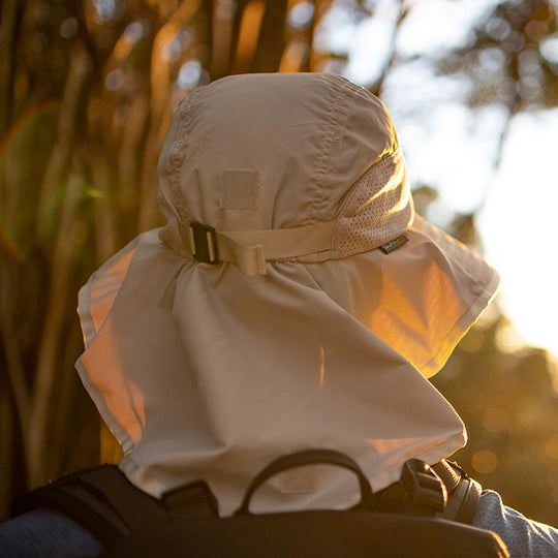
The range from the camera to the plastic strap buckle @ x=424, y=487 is 58.0 cm.
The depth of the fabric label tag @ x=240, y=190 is 64.0 cm.
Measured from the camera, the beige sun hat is 64.2 cm away.
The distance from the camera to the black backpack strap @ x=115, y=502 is 58.5 cm.
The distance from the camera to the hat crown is 63.9 cm.
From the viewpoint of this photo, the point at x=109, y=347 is 68.3 cm away.
